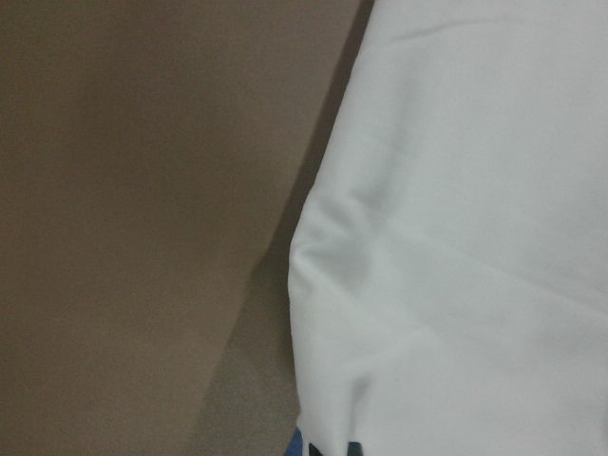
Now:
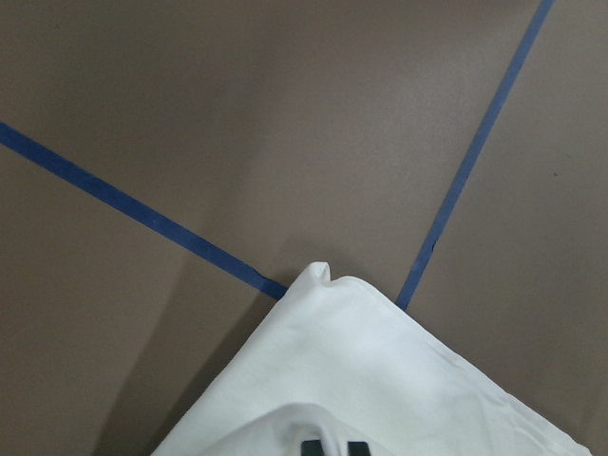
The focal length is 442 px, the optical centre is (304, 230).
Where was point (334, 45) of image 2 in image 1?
out of view
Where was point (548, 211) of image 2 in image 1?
out of view
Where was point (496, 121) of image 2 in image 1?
out of view
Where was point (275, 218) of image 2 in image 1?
out of view
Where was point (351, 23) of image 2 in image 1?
out of view
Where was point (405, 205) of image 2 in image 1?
out of view
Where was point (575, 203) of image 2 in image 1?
out of view
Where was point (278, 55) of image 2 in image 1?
out of view
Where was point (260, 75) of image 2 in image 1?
out of view
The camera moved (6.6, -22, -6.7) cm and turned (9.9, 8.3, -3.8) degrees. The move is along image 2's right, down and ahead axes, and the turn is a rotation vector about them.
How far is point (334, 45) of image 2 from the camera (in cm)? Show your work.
Same point in image 1: out of view, so can't triangulate
Depth by eye ≈ 28.9 cm
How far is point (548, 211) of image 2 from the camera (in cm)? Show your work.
Same point in image 1: out of view, so can't triangulate
Depth by eye ≈ 34.4 cm
